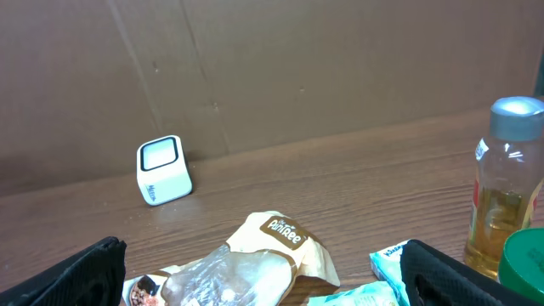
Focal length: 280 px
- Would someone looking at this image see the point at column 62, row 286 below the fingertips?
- yes
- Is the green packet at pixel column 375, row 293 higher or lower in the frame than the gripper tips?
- lower
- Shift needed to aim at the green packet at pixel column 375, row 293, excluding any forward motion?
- right: 0.090m, then down: 0.137m
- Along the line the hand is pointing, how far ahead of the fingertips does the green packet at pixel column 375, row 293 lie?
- 0.092m
